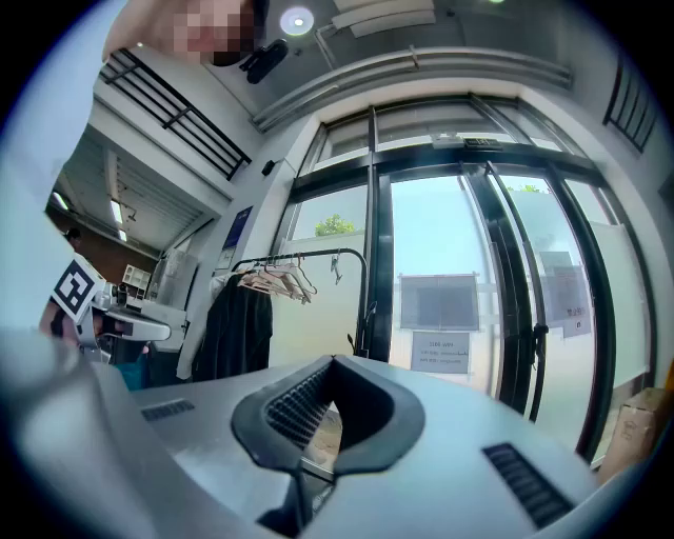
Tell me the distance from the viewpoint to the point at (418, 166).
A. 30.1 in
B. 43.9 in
B
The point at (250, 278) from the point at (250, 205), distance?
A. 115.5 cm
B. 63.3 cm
A
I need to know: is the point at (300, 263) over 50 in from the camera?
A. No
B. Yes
A
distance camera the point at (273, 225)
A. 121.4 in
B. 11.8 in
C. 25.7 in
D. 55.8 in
D
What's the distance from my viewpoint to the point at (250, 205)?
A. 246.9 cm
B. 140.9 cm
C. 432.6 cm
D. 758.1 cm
B
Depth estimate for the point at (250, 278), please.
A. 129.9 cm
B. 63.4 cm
B
